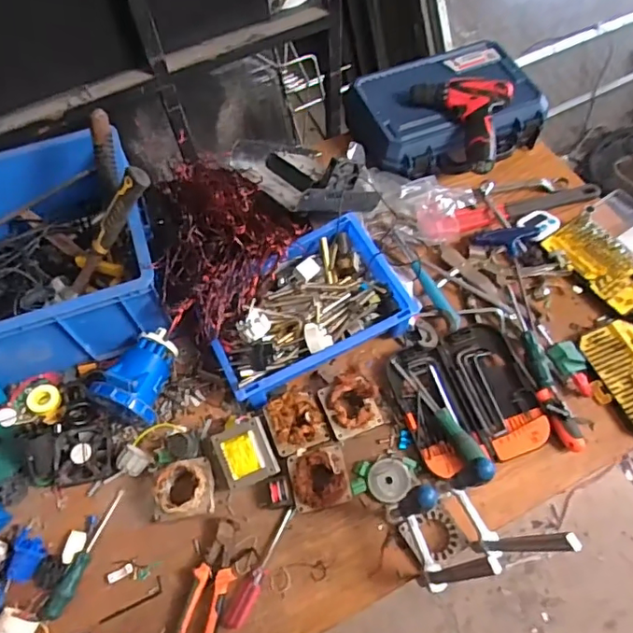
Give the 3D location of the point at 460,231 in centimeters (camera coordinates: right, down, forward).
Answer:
(27.5, -16.3, 99.7)

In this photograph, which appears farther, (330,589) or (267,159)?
(267,159)

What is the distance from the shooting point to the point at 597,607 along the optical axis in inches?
52.68

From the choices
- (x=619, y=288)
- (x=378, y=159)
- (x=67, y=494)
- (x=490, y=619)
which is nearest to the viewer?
(x=67, y=494)

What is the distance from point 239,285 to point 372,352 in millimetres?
251

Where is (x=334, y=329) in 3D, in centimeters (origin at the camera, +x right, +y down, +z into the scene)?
(2.9, 2.0, 82.5)

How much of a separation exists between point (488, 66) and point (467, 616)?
130.2cm

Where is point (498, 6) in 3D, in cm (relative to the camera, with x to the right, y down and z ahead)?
(62.4, -106.6, 180.0)

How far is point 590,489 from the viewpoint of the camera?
4.864ft

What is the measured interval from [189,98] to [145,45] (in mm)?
390

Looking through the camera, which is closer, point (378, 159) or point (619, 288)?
point (619, 288)

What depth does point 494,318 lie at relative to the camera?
0.906 meters

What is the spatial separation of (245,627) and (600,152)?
82.31 inches

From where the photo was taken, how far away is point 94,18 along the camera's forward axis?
87.0 cm

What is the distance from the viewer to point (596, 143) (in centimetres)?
205.4

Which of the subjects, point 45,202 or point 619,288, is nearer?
point 619,288

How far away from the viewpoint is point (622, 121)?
7.096ft

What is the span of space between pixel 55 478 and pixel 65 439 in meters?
0.060

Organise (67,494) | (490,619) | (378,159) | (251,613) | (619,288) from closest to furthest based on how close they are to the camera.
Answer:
(251,613) < (67,494) < (619,288) < (378,159) < (490,619)

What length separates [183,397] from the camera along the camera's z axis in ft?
2.821

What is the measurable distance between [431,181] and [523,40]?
126.6 centimetres

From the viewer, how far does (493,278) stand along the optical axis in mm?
937

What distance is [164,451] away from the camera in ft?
2.642
